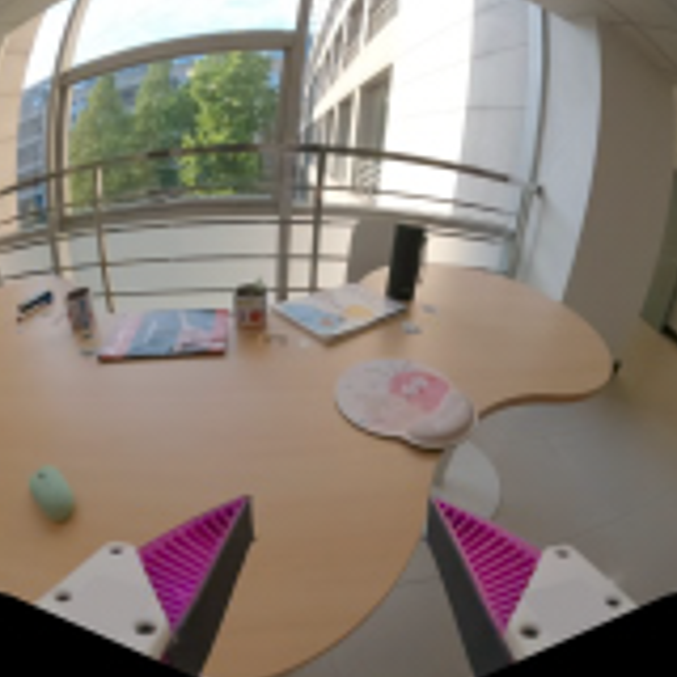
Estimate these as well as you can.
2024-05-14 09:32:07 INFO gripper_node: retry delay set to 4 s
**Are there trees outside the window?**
Yes, green trees.

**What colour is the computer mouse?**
The mouse is pale green.

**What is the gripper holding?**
The gripper is open and isn't holding anything.

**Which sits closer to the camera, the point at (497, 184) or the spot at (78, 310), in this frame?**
the spot at (78, 310)

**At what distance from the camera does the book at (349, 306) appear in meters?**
roughly 0.90m

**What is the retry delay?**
4 s

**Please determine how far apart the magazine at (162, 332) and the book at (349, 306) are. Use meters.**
roughly 0.44m

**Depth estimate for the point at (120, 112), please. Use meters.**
roughly 1.53m

